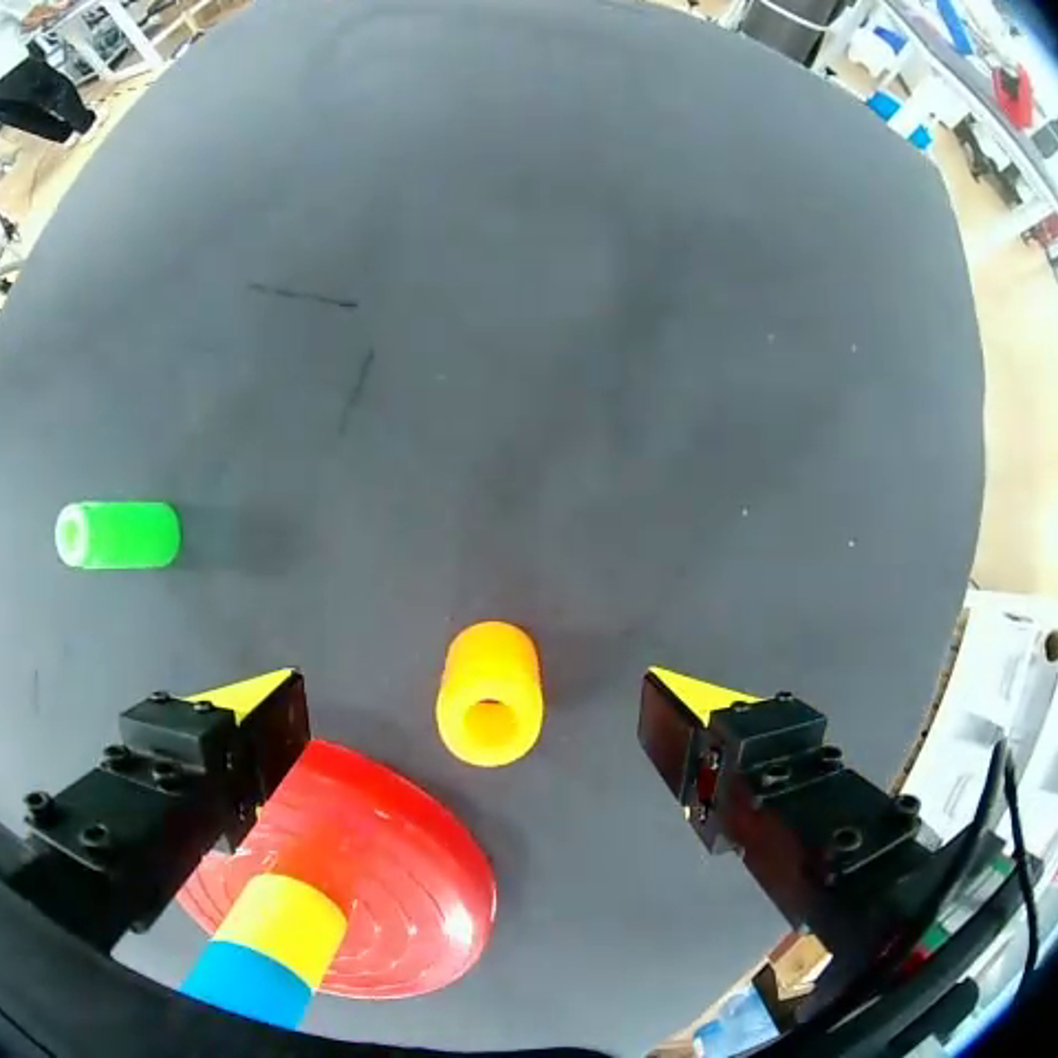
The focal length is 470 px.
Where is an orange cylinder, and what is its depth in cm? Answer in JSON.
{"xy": [488, 695], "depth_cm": 11.2}
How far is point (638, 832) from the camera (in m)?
0.156
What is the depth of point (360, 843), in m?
0.140
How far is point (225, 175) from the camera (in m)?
0.174
